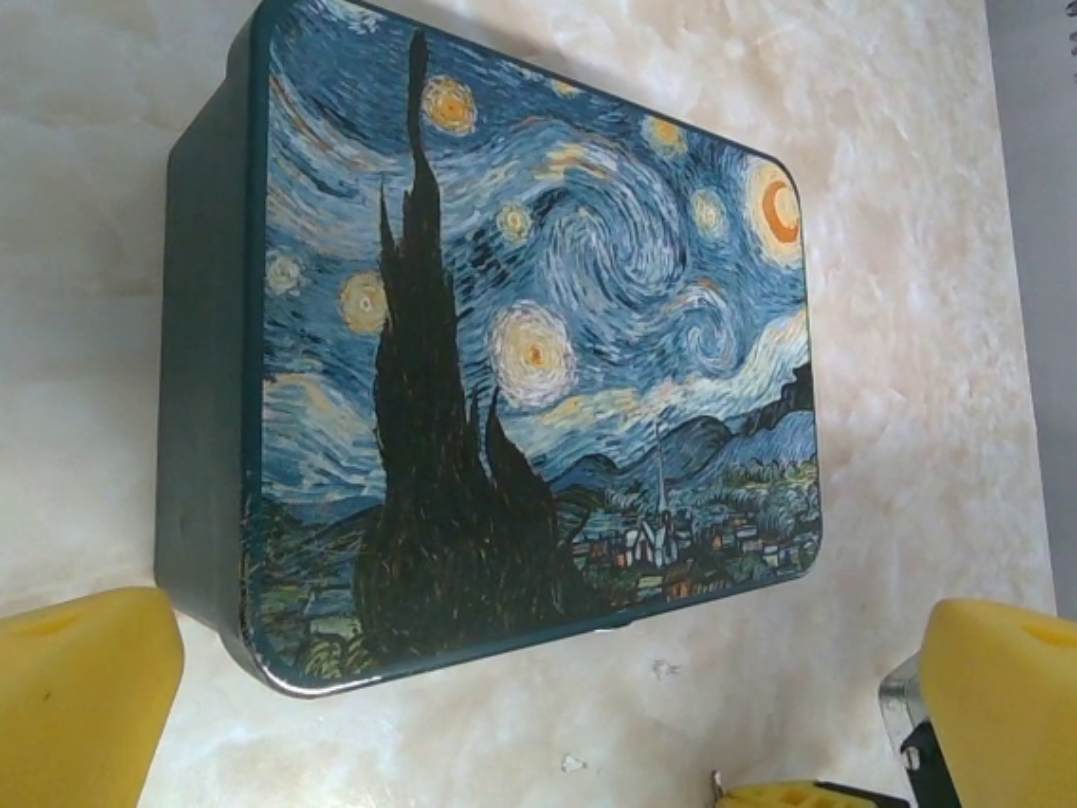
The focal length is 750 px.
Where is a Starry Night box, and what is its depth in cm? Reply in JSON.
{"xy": [520, 334], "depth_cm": 16.1}
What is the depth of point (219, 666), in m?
0.184
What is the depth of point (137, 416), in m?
0.178
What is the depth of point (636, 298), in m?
0.185
